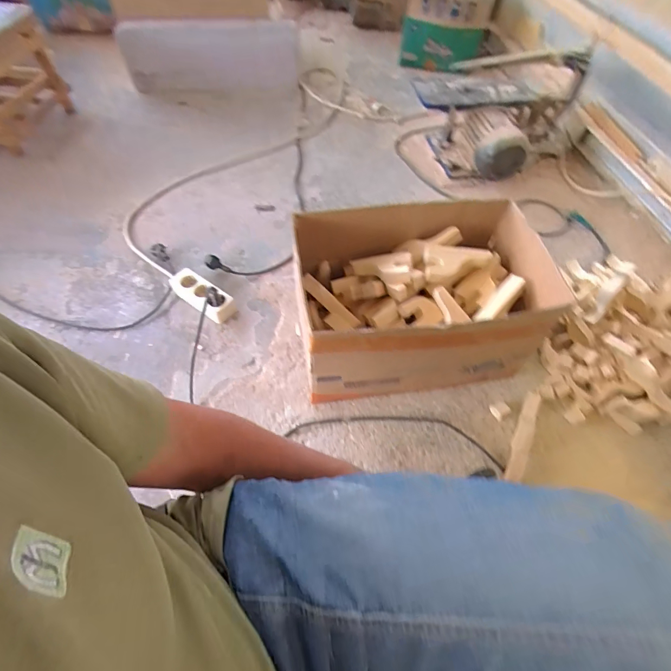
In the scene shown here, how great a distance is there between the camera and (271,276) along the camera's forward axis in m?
0.946

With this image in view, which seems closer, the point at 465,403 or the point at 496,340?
the point at 496,340

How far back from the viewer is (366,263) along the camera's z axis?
782mm

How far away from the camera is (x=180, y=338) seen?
863 mm

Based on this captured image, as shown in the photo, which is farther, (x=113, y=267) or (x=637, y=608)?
(x=113, y=267)

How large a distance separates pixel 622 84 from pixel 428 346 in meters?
1.004

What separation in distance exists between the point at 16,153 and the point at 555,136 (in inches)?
64.01

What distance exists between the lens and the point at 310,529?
0.304m

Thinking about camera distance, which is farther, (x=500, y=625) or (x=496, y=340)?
(x=496, y=340)

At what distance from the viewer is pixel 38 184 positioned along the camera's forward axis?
118.9 centimetres

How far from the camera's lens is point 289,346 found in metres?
0.837

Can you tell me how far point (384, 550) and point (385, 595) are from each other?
0.025m

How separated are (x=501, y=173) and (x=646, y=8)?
0.482 metres

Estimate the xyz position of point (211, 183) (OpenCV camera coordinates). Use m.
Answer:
(-0.359, -0.438, 1.147)

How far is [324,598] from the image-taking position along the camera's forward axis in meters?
0.270

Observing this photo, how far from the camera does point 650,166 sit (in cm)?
103.0

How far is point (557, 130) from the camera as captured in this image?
119.7cm

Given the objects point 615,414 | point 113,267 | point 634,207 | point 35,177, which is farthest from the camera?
point 35,177

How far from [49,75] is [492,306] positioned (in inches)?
64.39

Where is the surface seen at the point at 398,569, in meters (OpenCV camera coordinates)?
(0.040, 0.149, 0.252)

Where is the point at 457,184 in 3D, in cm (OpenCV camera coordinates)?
(35.6, -43.9, 115.8)

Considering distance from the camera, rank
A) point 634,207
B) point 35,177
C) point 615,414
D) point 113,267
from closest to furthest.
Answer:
1. point 615,414
2. point 113,267
3. point 634,207
4. point 35,177

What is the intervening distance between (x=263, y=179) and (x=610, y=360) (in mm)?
991
